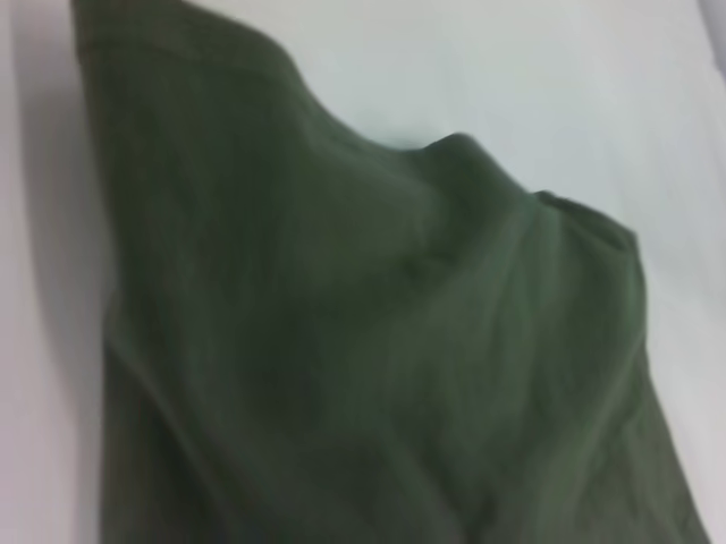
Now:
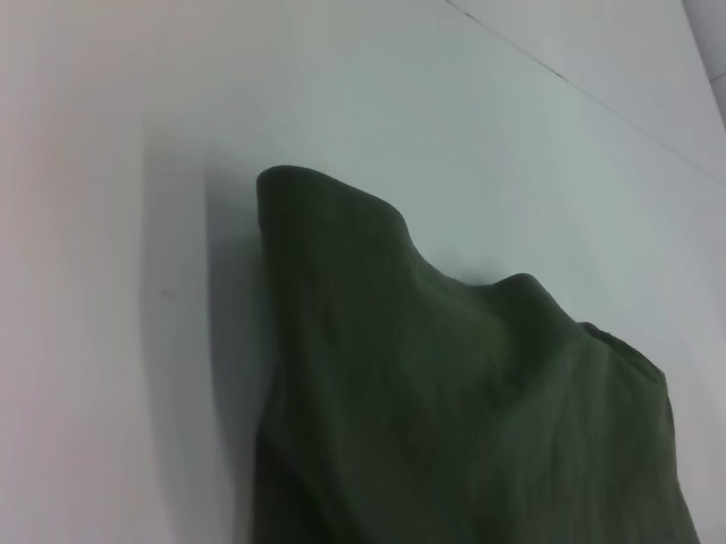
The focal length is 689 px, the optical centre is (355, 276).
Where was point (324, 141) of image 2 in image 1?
out of view
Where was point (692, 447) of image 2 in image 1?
[659, 322]
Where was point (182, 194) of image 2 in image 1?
out of view
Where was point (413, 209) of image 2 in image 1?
[322, 58]
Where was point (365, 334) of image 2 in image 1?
[239, 208]
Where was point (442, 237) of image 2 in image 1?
[363, 93]
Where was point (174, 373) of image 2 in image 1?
out of view
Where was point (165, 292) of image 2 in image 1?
out of view
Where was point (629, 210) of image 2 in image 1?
[589, 65]
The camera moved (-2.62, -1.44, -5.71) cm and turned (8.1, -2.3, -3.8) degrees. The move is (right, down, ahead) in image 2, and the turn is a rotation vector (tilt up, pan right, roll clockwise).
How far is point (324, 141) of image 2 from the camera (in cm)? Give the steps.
Match in image 1: out of view, so can't triangulate
Depth by eye ≈ 31.4 cm
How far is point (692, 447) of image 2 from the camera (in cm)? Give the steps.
Match in image 1: (659, 322)
Lens distortion: small
Without the rotation = (659, 322) rotated by (-8.1, 2.3, 3.8) degrees = (693, 445)
Disparity in y = 445 − 447 = -2 px, too small to triangulate
Depth by eye ≈ 48.5 cm
